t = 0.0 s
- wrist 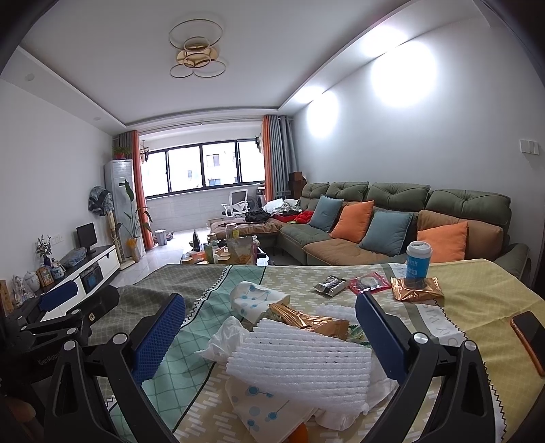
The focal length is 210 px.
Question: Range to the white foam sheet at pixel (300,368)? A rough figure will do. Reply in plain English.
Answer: 14 centimetres from the camera.

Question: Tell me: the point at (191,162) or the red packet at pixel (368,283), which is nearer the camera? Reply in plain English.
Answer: It's the red packet at pixel (368,283).

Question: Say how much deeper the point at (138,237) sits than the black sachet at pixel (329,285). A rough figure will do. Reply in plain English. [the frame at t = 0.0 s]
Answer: That's about 262 centimetres.

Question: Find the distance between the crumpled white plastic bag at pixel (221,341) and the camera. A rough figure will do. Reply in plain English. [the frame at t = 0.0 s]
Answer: I'd say 23 centimetres.

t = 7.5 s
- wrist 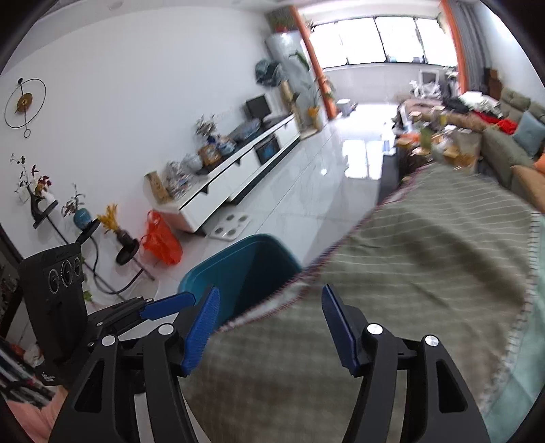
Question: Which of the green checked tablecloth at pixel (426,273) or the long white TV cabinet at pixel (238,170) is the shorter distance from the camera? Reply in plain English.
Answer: The green checked tablecloth is in front.

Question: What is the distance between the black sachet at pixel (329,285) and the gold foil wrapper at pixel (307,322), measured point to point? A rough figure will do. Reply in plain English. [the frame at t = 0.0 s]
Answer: Around 17 centimetres, point to point.

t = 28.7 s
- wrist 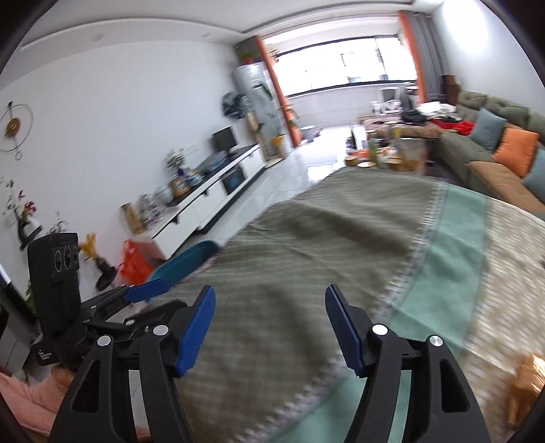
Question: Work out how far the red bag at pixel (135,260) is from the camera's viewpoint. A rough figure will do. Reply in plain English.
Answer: That's 140 centimetres.

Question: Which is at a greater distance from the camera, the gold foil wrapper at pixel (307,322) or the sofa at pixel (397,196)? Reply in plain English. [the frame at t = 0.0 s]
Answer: It would be the sofa.

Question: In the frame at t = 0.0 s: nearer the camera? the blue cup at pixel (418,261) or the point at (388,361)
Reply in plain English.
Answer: I'd say the point at (388,361).

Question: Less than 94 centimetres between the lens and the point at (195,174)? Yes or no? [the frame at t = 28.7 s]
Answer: No

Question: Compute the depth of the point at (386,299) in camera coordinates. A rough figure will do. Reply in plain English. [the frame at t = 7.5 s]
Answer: It's roughly 16 centimetres from the lens.

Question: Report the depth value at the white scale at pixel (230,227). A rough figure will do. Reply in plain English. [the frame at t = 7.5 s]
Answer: It's about 163 centimetres away.

